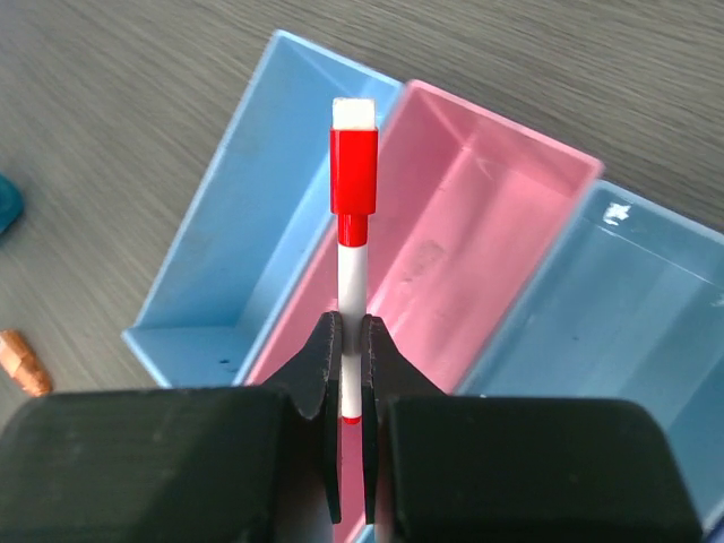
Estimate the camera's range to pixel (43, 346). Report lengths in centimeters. Somewhere near 39 cm.
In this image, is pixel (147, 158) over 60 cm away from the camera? no
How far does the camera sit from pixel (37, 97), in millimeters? The depth is 413 mm.
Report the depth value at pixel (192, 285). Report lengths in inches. The camera is 9 in from pixel (192, 285).
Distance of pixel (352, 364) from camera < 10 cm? no
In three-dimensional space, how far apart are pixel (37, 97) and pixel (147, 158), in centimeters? That's roughly 18 cm.
